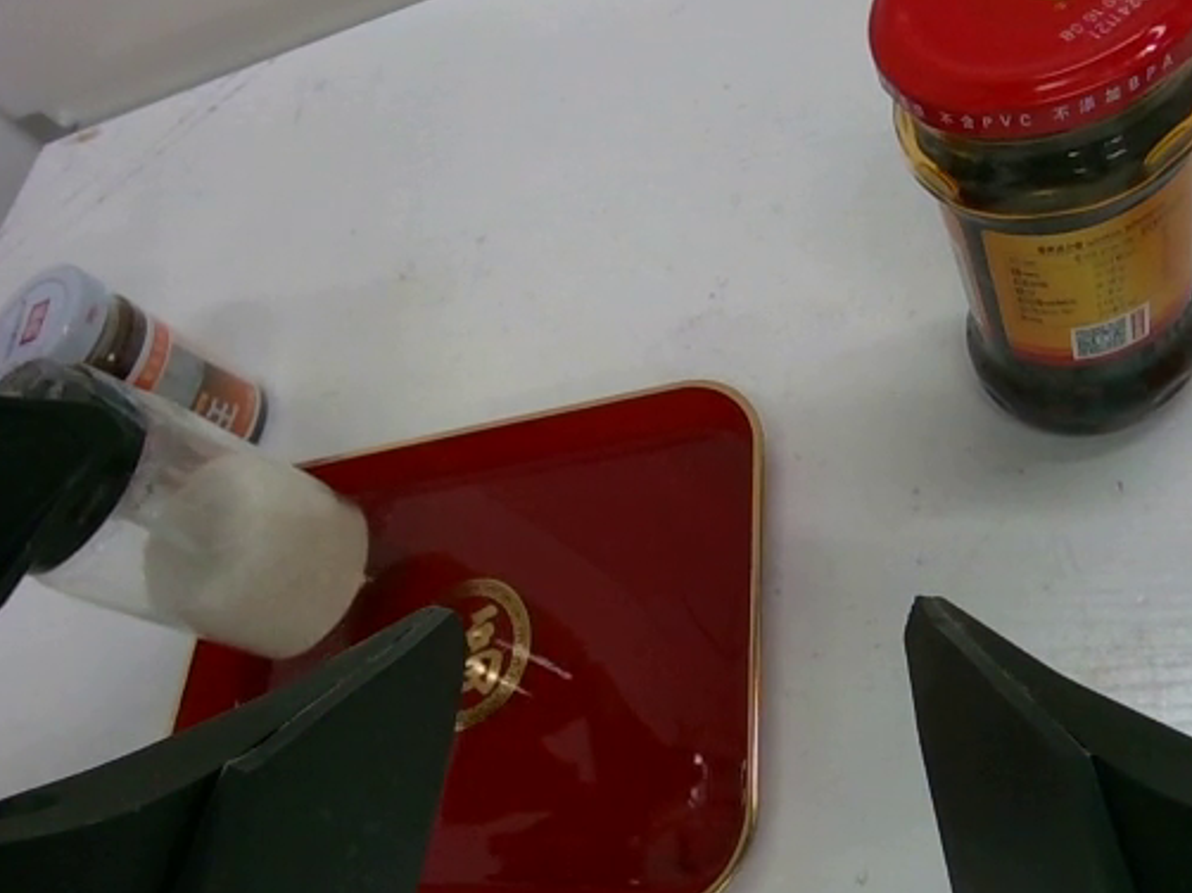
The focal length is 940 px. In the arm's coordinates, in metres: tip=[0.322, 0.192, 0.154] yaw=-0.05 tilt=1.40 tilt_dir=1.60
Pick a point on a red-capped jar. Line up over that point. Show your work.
Red-capped jar: at (1050, 60)
Spot straight below the gripper: (900, 789)
Gap right in the picture ≈ 0.075 m
Gap up in the picture ≈ 0.092 m
Picture right, in the arm's axes = (cos(yaw), sin(yaw)) = (cos(-0.05), sin(-0.05)) = (0.999, -0.050)
Picture up, in the arm's axes = (-sin(yaw), cos(yaw)) = (0.050, 0.999)
Move = gap right × picture right + gap up × picture up = 0.075 × (0.999, -0.050) + 0.092 × (0.050, 0.999) = (0.080, 0.088) m
New position = tip + move = (0.322, 0.192) + (0.080, 0.088) = (0.402, 0.280) m
Length of the move = √(0.080² + 0.088²) = 0.119 m
Lined up before moving (within 0.02 m)? 0.119 ≥ 0.02, so no
